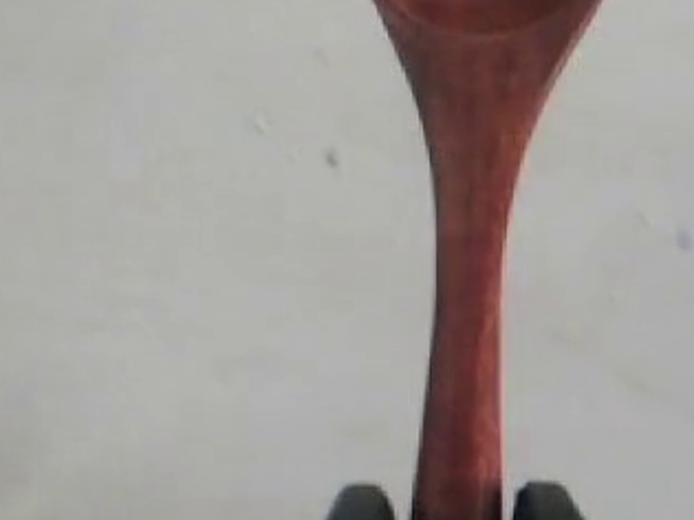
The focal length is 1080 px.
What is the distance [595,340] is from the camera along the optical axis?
0.212 m

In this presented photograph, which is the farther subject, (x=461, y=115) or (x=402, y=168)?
(x=402, y=168)

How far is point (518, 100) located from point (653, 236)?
0.369ft

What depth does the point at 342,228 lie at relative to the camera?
0.750 ft

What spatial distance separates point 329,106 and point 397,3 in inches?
4.71

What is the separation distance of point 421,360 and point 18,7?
129 millimetres

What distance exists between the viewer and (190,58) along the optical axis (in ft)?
0.827

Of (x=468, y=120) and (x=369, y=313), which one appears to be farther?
(x=369, y=313)

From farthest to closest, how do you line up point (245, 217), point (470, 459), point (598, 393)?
point (245, 217) > point (598, 393) > point (470, 459)

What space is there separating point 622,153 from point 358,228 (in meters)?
0.060

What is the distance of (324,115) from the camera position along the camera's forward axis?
242 mm

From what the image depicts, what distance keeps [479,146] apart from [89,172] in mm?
141

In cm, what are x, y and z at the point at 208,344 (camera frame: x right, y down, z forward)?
(-2.7, 1.7, 21.9)

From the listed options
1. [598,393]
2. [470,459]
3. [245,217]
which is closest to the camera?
[470,459]

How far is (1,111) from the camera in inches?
9.81

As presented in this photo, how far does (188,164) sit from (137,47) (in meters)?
0.035

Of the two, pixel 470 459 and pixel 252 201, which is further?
pixel 252 201

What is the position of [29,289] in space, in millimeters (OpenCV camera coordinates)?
(-64, 6, 228)

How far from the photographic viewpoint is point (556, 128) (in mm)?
236

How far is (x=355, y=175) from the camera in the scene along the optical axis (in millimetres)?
234

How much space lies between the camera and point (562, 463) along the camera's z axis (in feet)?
0.660

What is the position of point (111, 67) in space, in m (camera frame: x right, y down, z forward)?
(-0.053, -0.043, 0.253)

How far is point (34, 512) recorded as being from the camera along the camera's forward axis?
0.207m
